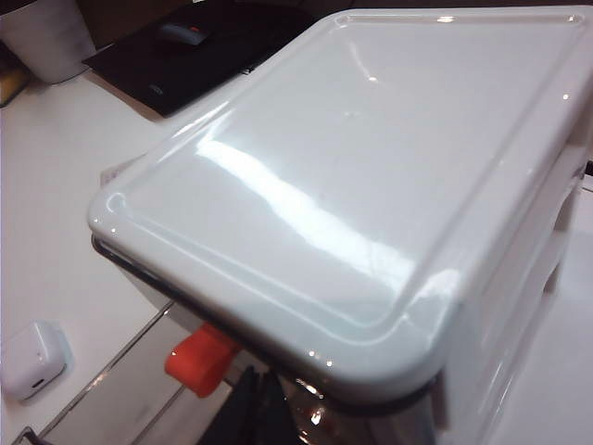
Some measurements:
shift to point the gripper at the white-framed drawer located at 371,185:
2.8 centimeters right; 2.8 centimeters up
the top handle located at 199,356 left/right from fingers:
2.1 centimeters left
